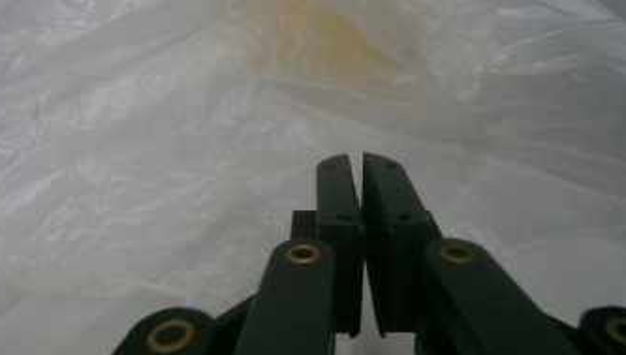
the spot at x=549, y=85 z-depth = 7.6in
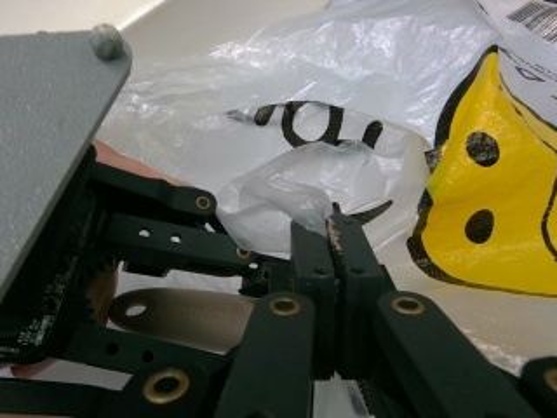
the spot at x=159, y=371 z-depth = 2.8in
